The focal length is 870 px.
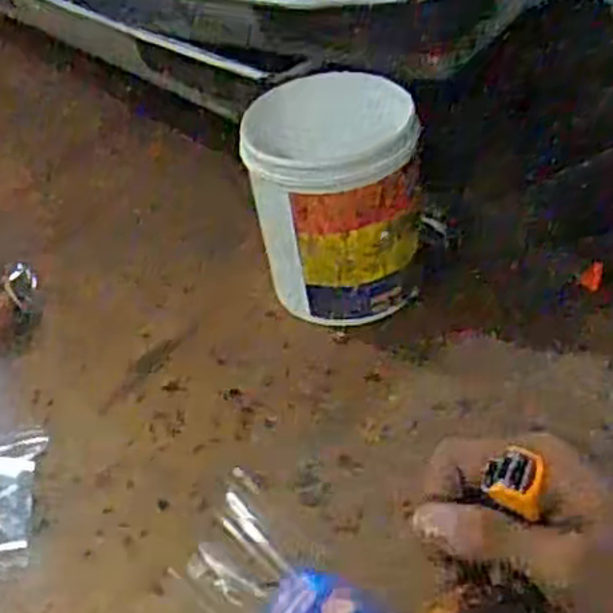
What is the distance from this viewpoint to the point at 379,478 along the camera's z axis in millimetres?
480

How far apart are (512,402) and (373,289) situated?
11.1cm

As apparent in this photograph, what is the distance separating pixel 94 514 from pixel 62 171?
1.704 feet

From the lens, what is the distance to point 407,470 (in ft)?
1.58

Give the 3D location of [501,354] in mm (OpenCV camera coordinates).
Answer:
(120, 30, 539)

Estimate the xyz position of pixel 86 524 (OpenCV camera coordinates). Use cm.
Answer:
(-12.0, 11.9, 47.5)

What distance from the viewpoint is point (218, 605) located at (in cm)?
42.7

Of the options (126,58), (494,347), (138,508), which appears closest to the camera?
(138,508)

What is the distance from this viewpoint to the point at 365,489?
0.47m

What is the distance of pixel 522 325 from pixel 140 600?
280mm

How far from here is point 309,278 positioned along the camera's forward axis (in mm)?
534

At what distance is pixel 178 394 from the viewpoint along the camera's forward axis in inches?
21.34

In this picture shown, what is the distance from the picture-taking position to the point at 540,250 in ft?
1.85

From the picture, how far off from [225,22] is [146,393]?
0.34 meters

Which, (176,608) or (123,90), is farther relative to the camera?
(123,90)

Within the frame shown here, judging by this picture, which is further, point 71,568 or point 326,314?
point 326,314

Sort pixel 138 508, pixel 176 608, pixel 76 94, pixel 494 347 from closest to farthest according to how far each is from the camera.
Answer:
pixel 176 608
pixel 138 508
pixel 494 347
pixel 76 94

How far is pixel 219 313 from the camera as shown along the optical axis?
601mm

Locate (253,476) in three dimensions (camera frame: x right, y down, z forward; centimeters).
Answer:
(-3.0, 9.3, 48.1)

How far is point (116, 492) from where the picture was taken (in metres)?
0.49

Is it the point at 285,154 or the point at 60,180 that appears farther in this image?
the point at 60,180

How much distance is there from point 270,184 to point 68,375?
0.19 meters

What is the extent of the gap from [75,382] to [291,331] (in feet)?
0.47
